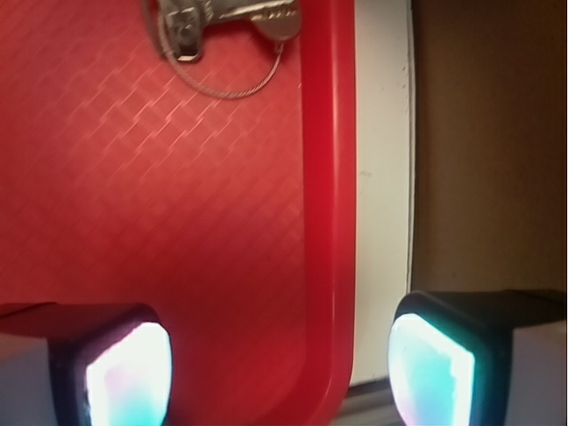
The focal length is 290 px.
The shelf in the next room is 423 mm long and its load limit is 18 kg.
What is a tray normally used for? Holding or carrying things
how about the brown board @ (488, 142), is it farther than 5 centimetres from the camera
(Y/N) Y
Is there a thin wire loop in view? Yes, there is.
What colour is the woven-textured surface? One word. Red
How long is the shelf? The shelf is 423 mm long.
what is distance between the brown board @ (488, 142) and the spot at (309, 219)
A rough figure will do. About 8 centimetres
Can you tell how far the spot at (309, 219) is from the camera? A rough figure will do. About 13 centimetres
